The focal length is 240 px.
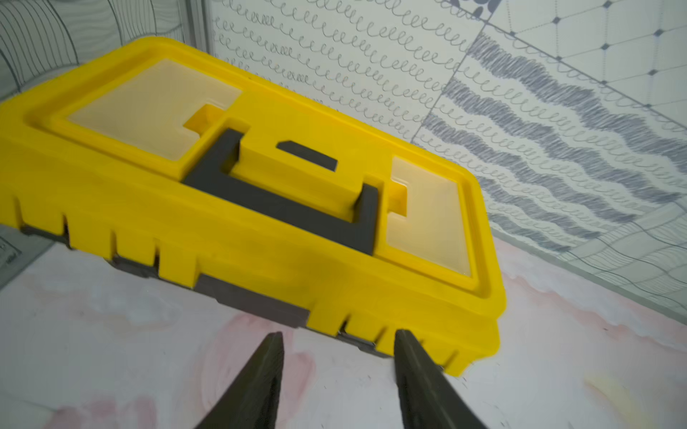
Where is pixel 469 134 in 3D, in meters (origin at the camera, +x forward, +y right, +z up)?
(0.389, 0.213, 0.113)

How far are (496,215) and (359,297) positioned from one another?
453mm

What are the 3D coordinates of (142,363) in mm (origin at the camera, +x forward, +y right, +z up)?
(225, -183, -136)

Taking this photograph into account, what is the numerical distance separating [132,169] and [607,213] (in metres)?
0.66

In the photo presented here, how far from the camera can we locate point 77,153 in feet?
0.41

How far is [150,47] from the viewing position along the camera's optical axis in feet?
0.64

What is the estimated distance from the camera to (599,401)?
348 millimetres

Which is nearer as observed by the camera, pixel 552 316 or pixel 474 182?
pixel 474 182

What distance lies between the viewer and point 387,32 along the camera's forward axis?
0.34m

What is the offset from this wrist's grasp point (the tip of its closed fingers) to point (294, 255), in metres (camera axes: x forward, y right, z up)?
(0.044, -0.026, 0.025)

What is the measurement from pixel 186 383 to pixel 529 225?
1.975 feet

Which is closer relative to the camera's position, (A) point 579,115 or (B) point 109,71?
(B) point 109,71

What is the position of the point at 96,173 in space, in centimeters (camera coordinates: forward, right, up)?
(12.5, -12.6, 1.7)

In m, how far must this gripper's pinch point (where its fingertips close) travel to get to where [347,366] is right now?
0.22

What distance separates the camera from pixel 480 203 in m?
0.21

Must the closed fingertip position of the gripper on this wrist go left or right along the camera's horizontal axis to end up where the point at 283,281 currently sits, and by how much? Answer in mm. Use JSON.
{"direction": "left", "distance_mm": 34}

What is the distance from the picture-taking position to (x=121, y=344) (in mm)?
228

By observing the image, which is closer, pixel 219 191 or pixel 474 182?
pixel 219 191

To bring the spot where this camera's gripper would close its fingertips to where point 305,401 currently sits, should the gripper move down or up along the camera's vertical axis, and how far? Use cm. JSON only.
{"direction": "down", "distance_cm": 13.5}

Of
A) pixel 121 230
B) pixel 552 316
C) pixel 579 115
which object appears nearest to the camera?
pixel 121 230

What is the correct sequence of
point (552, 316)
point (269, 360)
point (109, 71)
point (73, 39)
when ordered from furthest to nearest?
point (552, 316) > point (73, 39) > point (109, 71) > point (269, 360)

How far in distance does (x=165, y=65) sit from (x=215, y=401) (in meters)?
0.28

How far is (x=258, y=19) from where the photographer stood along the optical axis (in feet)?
1.21

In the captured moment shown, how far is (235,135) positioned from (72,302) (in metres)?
0.24

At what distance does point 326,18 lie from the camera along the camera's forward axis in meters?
0.34

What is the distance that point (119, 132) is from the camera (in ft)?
0.49

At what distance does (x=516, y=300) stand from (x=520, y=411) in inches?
6.05
